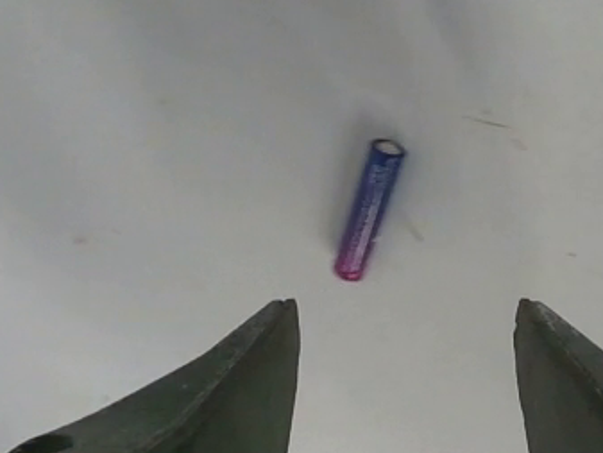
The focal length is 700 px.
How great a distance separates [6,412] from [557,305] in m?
0.234

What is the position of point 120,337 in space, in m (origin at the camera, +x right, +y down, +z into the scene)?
(-0.064, 0.040, 0.264)

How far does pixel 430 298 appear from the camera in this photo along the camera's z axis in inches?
8.12

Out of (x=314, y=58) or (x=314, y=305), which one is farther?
(x=314, y=305)

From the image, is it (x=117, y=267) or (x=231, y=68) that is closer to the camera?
(x=231, y=68)

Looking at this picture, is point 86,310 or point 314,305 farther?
point 86,310

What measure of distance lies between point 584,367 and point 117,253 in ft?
0.593

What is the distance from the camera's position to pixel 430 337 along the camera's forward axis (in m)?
0.213

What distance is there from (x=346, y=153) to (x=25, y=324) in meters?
0.154

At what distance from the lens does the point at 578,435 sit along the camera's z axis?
89 millimetres

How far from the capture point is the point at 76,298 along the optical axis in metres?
0.264

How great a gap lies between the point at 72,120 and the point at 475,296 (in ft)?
0.440

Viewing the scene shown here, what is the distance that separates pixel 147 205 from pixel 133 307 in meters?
0.043

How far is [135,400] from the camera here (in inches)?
3.87

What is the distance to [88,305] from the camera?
26.3 centimetres

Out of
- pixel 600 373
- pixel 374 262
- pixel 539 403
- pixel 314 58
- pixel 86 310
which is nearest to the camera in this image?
pixel 600 373

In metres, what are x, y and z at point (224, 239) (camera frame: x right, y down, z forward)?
(-0.023, 0.004, 0.226)

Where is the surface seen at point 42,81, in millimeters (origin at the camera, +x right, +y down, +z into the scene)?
(-77, -44, 226)

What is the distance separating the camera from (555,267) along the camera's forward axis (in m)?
0.186

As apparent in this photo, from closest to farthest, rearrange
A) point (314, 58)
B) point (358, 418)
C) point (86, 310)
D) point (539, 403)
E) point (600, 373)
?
point (600, 373), point (539, 403), point (314, 58), point (358, 418), point (86, 310)

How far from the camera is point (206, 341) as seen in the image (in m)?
0.249

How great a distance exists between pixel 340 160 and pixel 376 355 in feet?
0.218

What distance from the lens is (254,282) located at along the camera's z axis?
22.9 cm
